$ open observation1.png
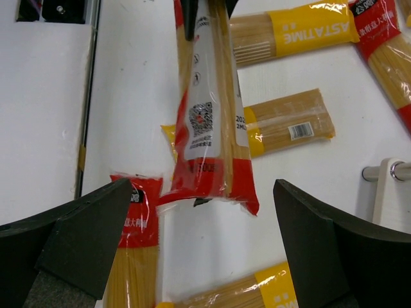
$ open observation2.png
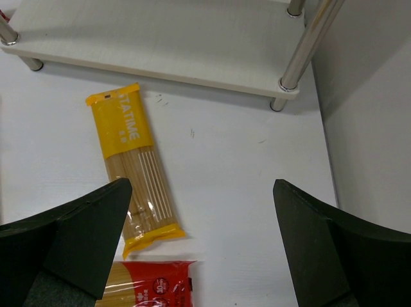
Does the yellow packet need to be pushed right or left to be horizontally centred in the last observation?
Right
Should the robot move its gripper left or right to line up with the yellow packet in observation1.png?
Right
